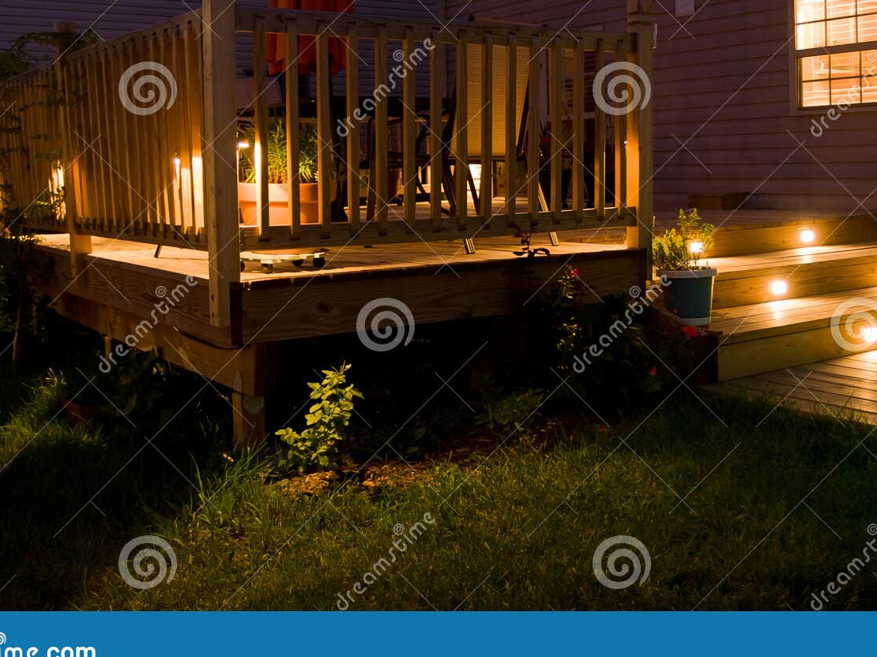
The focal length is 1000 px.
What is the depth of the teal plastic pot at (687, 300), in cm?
434.8
